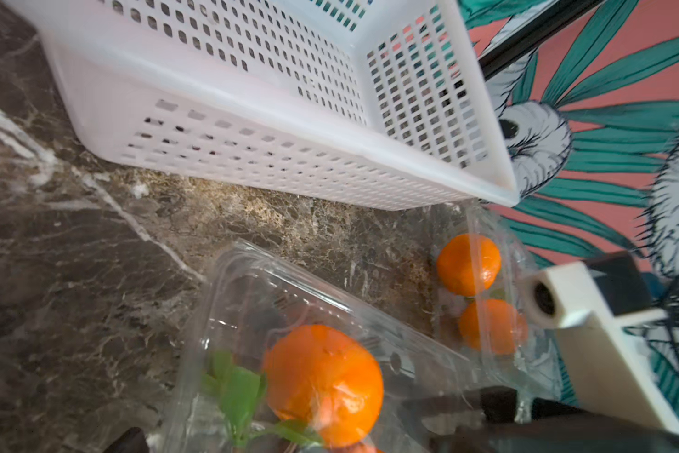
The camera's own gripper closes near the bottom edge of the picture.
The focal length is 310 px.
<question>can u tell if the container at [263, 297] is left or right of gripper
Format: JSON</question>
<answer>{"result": "left"}</answer>
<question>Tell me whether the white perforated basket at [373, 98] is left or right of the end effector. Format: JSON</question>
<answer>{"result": "right"}</answer>
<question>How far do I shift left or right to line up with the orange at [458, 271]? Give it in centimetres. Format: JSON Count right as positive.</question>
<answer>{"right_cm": 16.9}</answer>
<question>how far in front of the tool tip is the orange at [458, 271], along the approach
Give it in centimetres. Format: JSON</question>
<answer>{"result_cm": 22.2}</answer>
